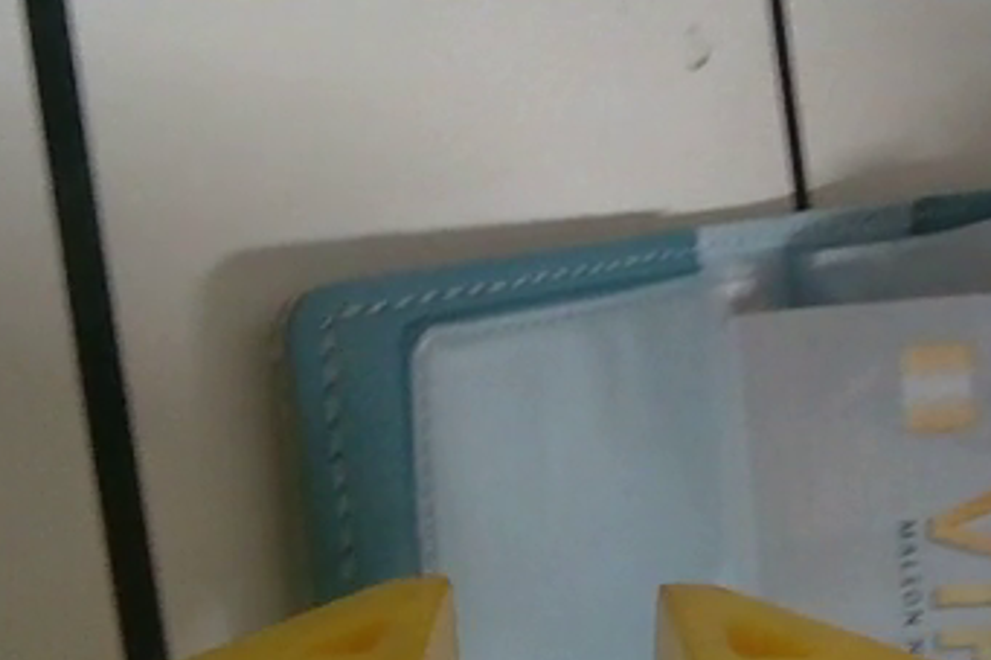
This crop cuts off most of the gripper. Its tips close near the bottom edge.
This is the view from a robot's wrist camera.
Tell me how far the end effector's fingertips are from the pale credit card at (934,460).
6.8 centimetres

